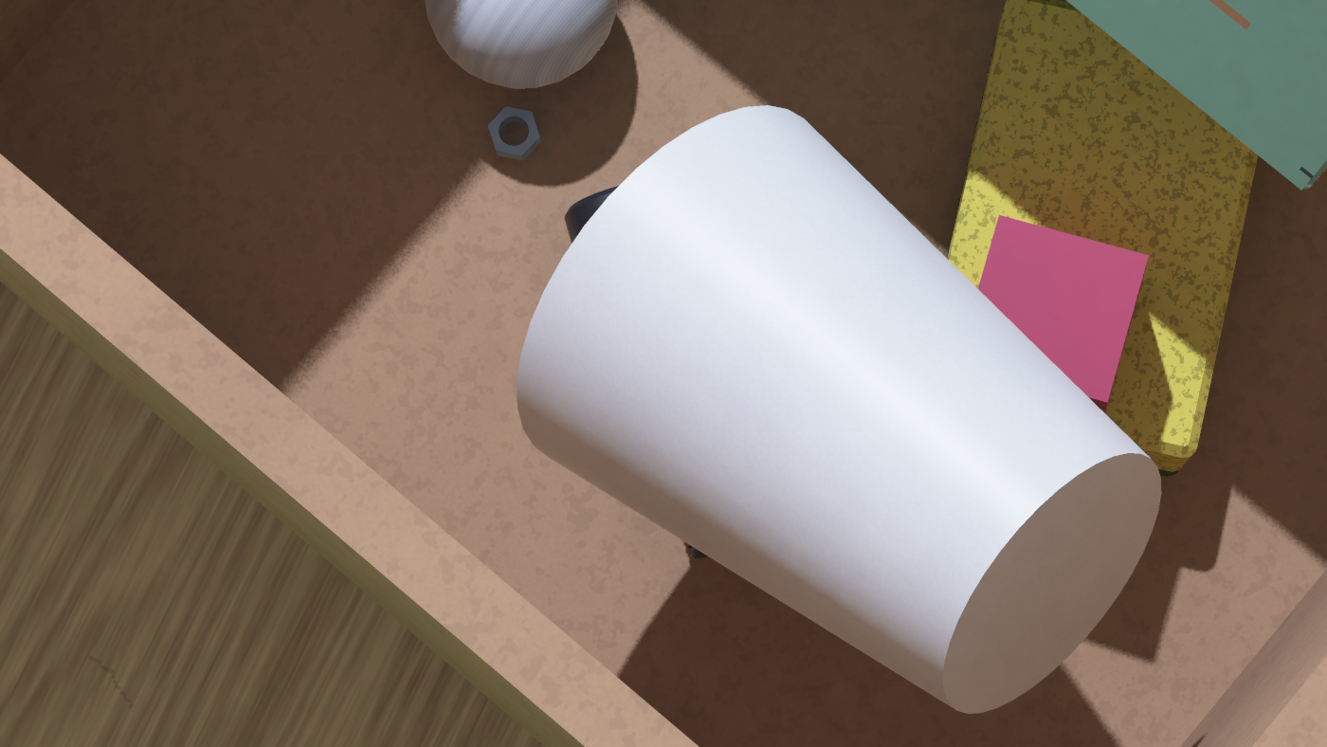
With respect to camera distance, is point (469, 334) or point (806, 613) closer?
point (806, 613)

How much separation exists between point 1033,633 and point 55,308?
7.26 inches

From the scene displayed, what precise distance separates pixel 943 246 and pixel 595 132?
7.7cm

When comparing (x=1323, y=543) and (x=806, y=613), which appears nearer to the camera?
(x=806, y=613)

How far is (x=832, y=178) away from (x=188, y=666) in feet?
0.59

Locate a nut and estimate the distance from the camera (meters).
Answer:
[507,118], 0.786 meters

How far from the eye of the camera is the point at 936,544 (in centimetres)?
65.1

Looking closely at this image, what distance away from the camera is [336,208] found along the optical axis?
78.8 centimetres

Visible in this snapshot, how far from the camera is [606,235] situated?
0.68 metres

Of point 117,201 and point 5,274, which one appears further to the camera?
point 117,201

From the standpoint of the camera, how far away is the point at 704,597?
30.44 inches

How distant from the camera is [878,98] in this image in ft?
2.59

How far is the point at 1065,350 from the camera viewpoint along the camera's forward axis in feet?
2.36

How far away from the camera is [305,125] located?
791mm

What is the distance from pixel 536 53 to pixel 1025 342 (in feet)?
0.45

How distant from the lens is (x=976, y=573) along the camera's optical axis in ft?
2.12

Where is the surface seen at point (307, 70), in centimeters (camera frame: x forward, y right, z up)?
(79.2, -7.5, 6.4)

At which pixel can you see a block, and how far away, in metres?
(1066,298), 0.721 metres

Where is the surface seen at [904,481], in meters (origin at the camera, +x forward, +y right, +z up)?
(0.654, 0.042, -0.019)
